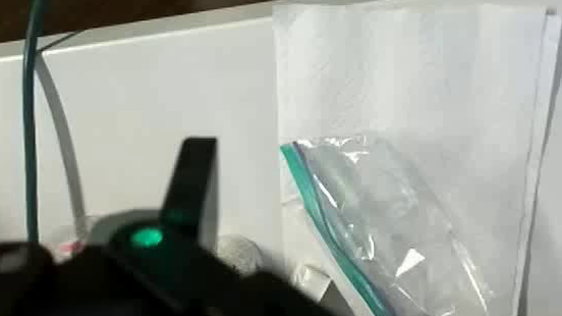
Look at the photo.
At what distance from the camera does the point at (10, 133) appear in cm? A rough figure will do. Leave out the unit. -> 59
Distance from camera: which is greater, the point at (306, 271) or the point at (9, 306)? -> point at (306, 271)
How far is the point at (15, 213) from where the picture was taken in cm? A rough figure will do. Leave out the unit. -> 63
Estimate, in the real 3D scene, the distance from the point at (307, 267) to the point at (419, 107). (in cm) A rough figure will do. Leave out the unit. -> 16
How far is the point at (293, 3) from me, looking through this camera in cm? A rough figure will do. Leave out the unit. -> 49
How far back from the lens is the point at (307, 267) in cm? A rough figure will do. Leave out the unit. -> 59
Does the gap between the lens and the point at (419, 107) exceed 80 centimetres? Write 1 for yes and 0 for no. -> 0
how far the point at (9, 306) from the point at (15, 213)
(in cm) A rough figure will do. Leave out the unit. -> 56
